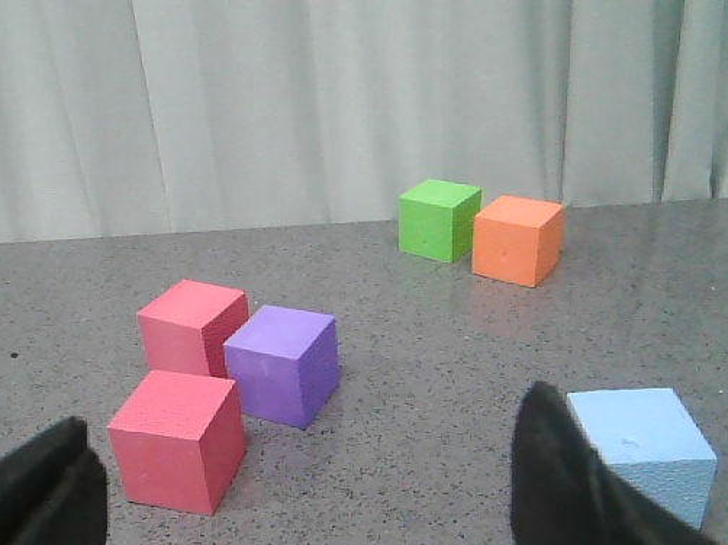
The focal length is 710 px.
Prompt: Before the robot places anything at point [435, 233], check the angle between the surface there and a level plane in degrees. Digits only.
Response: 89

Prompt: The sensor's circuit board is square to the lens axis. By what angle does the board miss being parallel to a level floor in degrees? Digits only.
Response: 63

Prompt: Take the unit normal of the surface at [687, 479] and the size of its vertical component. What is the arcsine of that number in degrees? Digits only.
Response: 0

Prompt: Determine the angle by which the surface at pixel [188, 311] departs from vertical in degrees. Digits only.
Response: 89

